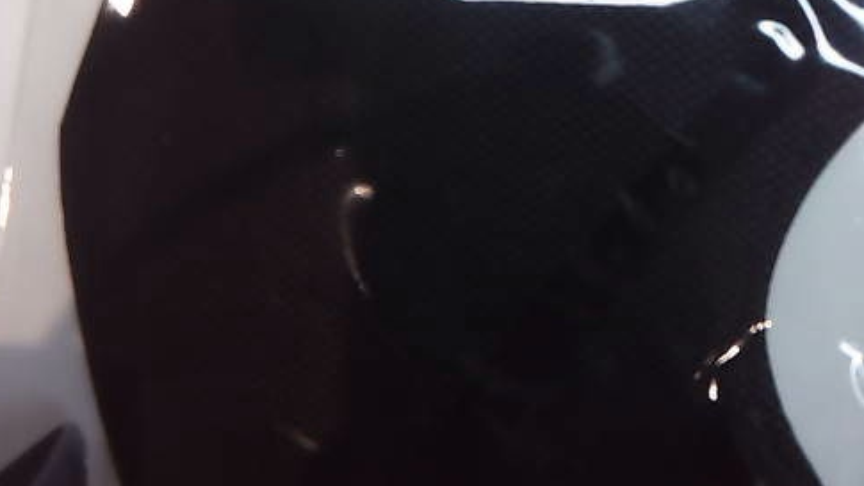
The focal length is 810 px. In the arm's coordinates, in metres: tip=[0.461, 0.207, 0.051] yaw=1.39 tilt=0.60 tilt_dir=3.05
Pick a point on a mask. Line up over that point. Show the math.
Mask: pixel (432, 294)
Going straight down, the gripper lands at: (403, 435)
Offset right in the picture: about 0.003 m
Offset up in the picture: about 0.017 m
Picture right, in the arm's axes = (cos(yaw), sin(yaw)) = (cos(1.39), sin(1.39)) = (0.180, 0.984)
Picture up, in the arm's axes = (-sin(yaw), cos(yaw)) = (-0.984, 0.180)
Move = offset right * picture right + offset up * picture up = 0.003 * (0.180, 0.984) + 0.017 * (-0.984, 0.180) = (-0.016, 0.006) m
Target = tip + move = (0.461, 0.207) + (-0.016, 0.006) = (0.445, 0.213) m
Distance to move = sqrt((-0.016)^2 + 0.006^2) = 0.017 m
Lined up before moving (within 0.02 m)? 0.017 < 0.02, so yes
